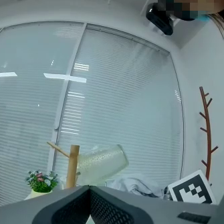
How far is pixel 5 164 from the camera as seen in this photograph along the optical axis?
1.179ft

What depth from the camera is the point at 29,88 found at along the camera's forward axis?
1.894 feet

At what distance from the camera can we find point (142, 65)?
3.218 feet

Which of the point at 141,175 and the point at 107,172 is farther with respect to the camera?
the point at 141,175

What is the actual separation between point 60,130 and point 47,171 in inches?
10.76

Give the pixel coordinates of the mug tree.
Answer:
(72,167)

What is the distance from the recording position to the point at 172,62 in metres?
1.205

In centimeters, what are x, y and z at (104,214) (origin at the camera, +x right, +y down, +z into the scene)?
(-0.2, 8.3, 5.7)

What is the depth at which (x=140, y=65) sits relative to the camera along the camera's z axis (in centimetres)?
96.9

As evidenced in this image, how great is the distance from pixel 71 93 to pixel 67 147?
1.217ft

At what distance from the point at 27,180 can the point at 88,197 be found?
0.519 metres

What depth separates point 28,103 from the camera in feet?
1.781

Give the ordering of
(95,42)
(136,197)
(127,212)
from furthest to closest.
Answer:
(95,42) → (136,197) → (127,212)

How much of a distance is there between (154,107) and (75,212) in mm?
893

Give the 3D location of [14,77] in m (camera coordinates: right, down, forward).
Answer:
(-0.719, -0.316, 0.566)

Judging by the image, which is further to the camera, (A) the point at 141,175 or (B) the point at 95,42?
(B) the point at 95,42

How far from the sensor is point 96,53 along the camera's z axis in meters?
0.861

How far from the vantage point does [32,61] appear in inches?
25.79
